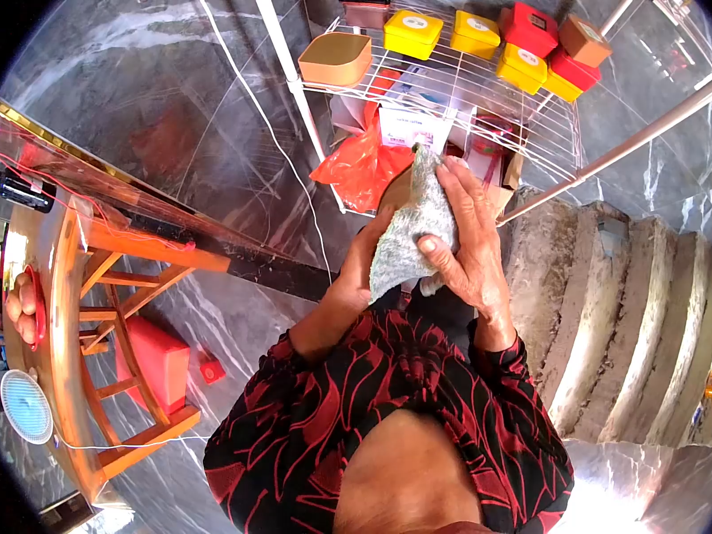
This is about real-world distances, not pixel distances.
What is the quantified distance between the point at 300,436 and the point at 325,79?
507mm

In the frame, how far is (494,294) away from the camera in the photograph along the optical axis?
256 mm

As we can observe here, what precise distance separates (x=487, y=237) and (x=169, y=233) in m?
1.567

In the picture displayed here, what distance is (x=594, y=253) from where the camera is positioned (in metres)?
0.875

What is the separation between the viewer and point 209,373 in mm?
1126

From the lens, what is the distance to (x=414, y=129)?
47.8 centimetres

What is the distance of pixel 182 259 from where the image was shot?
84.9 cm

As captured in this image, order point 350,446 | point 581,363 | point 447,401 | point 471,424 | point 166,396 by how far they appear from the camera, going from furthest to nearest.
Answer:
point 166,396
point 581,363
point 447,401
point 471,424
point 350,446

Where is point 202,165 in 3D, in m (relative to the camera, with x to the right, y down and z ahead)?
(-0.300, -0.194, 0.444)

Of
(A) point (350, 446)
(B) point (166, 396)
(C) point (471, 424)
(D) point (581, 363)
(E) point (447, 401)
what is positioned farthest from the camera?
(B) point (166, 396)

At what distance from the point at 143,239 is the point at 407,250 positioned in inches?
30.11

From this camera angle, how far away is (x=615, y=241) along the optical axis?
0.851 metres

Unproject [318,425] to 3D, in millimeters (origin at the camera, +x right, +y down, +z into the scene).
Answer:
(-35, 139, 212)

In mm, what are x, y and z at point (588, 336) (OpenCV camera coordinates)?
(987, 301, 830)

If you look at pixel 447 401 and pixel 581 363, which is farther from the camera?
pixel 581 363

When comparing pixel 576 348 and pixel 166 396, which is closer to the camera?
pixel 576 348

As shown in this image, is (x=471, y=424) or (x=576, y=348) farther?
(x=576, y=348)

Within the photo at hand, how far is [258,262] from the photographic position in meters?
1.221

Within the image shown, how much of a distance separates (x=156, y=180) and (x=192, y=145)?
0.315 feet

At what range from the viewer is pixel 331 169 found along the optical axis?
1.678 ft

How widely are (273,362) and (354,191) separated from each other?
34.2 cm

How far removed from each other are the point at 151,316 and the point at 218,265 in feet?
1.941

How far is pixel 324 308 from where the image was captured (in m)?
0.345
